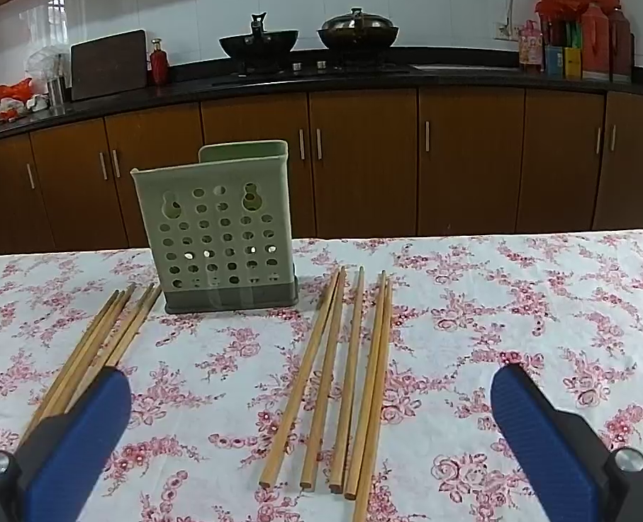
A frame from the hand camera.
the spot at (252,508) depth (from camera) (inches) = 8.5
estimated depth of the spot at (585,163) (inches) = 58.9
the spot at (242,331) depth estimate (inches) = 14.7
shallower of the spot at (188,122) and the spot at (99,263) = spot at (99,263)
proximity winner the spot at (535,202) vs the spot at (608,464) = spot at (608,464)
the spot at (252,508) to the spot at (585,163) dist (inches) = 69.8
